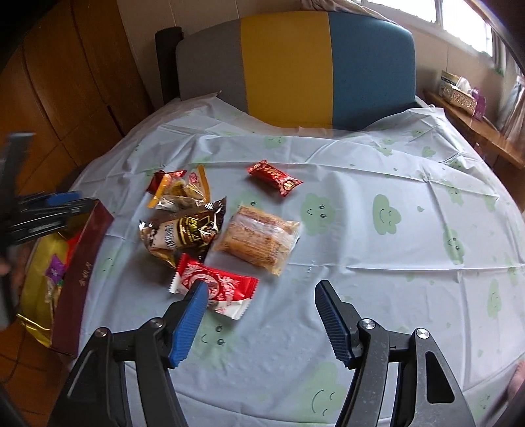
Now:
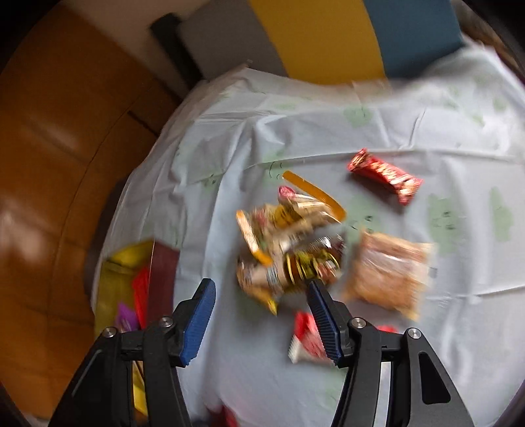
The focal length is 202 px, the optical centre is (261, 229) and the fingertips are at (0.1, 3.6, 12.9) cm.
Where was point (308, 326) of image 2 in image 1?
[188, 265]
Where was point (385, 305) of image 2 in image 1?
[250, 258]
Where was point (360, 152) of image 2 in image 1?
[261, 162]
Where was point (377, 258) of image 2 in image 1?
[245, 220]
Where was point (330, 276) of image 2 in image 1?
[211, 237]
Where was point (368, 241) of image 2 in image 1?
[242, 210]
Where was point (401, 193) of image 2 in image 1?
[281, 189]
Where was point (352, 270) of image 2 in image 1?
[227, 229]
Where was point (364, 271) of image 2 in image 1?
[233, 227]
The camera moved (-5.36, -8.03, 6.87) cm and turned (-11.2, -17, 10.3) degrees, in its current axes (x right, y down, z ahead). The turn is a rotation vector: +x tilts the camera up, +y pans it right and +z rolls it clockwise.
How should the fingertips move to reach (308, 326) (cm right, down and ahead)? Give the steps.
Match in image 1: (188, 265)
Lens distortion: too large to triangulate
Depth by eye ≈ 16.1 cm
Right of the camera ≈ 4.2 cm
Down from the camera ≈ 8.5 cm
From the fingertips = (right, down, depth) − fingertips = (4.2, 8.5, 16.1) − (0.1, 3.6, 12.9) = (4.1, 4.9, 3.2) cm
Is that point where the fingertips would close? no
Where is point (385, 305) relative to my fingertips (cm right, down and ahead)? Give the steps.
Match in image 1: (250, 258)
Lens distortion: too large to triangulate
Depth by eye ≈ 14.1 cm
Right of the camera ≈ 10.7 cm
Down from the camera ≈ 6.5 cm
From the fingertips = (right, down, depth) − fingertips = (10.7, 6.5, 14.1) − (0.1, 3.6, 12.9) = (10.6, 2.9, 1.2) cm
Is that point where the fingertips would close? no
